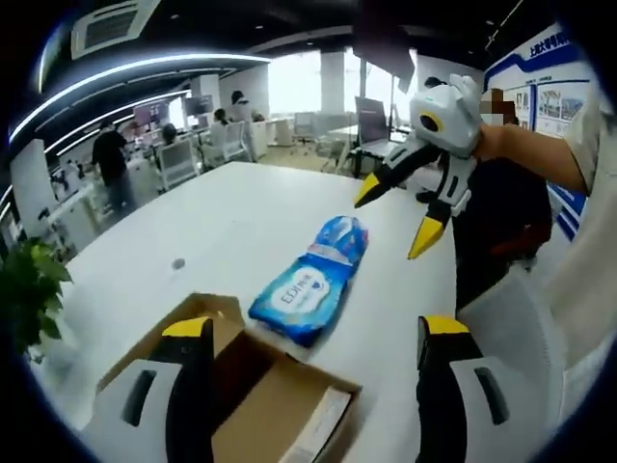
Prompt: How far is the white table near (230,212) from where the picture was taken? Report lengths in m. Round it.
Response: Depth: 0.61 metres.

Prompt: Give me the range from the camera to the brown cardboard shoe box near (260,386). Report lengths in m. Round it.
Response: Looks like 0.22 metres.

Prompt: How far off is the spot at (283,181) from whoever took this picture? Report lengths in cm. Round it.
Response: Roughly 82 centimetres.

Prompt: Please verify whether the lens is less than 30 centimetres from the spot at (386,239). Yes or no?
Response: No.

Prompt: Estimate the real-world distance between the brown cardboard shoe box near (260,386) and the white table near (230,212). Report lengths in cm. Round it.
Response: Somewhere around 52 centimetres.

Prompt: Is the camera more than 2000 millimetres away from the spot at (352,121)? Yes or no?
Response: Yes.

